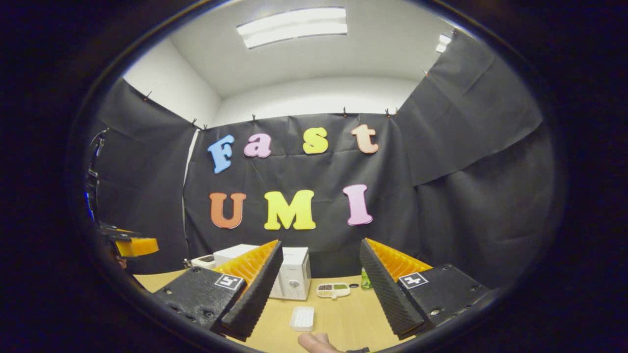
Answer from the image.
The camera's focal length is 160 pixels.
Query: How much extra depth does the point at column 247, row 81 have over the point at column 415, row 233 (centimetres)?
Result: 96.1
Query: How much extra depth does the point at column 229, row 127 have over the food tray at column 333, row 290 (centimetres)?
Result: 63.4
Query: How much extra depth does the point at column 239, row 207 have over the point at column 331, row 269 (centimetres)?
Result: 16.1
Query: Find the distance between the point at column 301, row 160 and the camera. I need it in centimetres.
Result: 111.8
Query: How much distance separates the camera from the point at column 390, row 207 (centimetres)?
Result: 95.0
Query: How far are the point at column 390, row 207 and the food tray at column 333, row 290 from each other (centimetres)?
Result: 68.7
